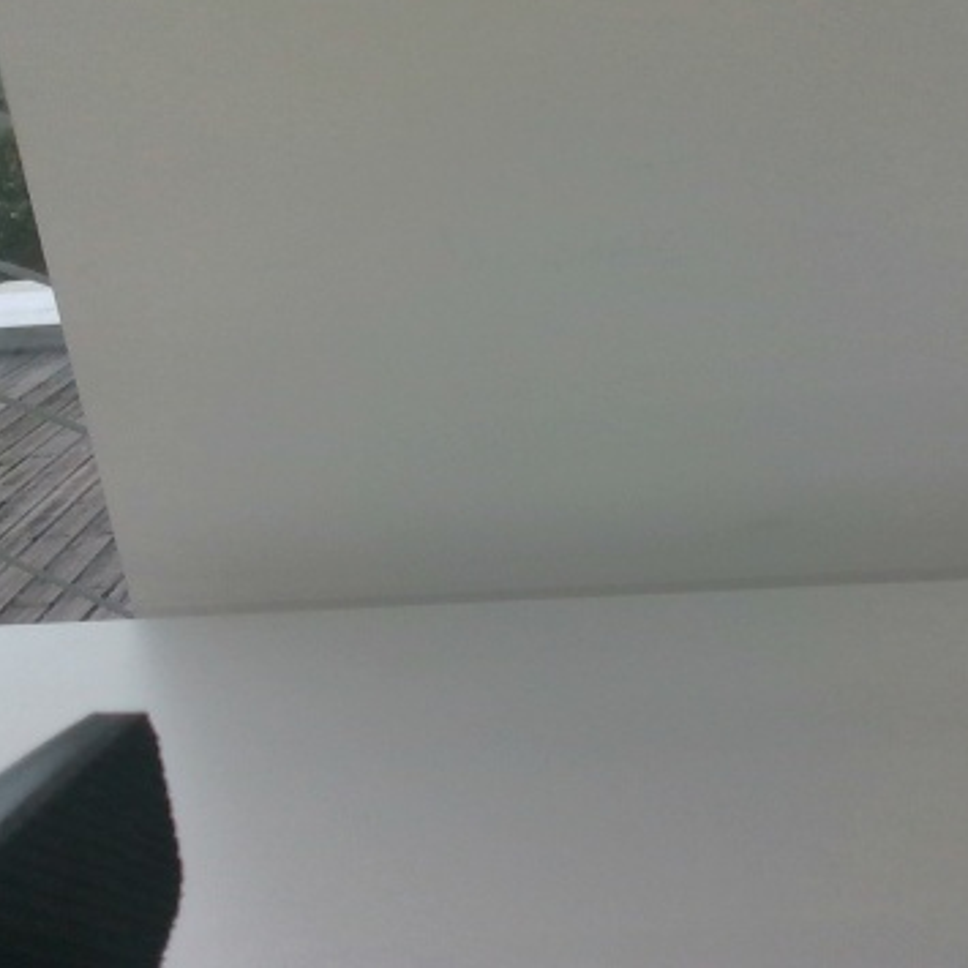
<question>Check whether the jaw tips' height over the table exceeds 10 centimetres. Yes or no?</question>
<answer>Yes.</answer>
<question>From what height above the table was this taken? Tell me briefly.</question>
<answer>It's 27.9 centimetres up.</answer>
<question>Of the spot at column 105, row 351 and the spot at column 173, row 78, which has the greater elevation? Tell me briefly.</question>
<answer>The spot at column 173, row 78 is higher.</answer>
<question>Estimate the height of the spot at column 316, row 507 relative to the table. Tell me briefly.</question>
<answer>Its height is 3.3 centimetres.</answer>
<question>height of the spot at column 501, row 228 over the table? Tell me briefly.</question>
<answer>It's 17.2 centimetres up.</answer>
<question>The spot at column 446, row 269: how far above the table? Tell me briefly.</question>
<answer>It's 15.5 centimetres up.</answer>
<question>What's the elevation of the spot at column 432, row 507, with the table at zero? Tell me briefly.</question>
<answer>It's 2.9 centimetres up.</answer>
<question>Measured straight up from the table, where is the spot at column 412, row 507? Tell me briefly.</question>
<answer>It's 3.0 centimetres up.</answer>
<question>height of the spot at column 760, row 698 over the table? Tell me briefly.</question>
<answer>It's 0.0 centimetres up.</answer>
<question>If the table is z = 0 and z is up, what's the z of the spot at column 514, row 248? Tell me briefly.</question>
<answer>It's 16.2 centimetres up.</answer>
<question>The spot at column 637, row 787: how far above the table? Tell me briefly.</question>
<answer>Its height is 0.0 centimetres.</answer>
